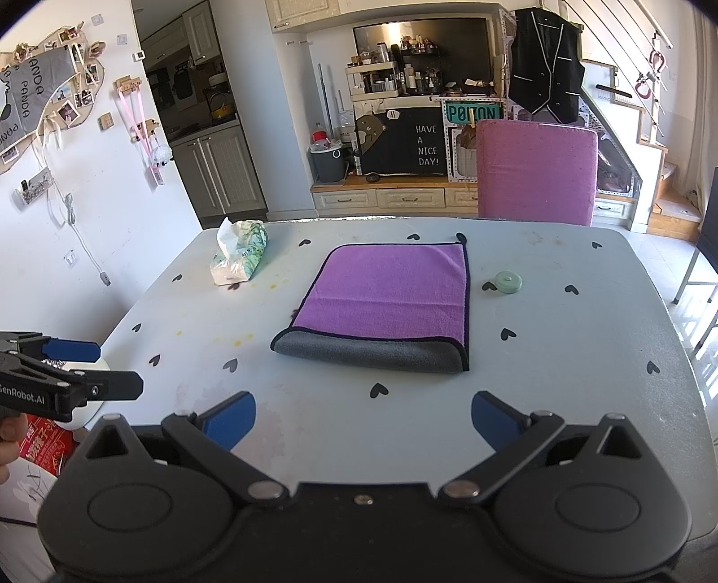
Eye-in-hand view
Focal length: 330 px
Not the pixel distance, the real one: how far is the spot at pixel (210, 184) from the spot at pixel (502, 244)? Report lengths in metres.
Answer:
Roughly 2.72 metres.
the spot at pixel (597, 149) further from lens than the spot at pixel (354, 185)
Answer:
no
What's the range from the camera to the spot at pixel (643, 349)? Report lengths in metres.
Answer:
Close to 0.40 metres.
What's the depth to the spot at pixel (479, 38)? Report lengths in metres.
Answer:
1.66 metres, roughly.
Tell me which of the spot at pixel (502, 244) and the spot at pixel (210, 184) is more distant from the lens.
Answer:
Probably the spot at pixel (210, 184).
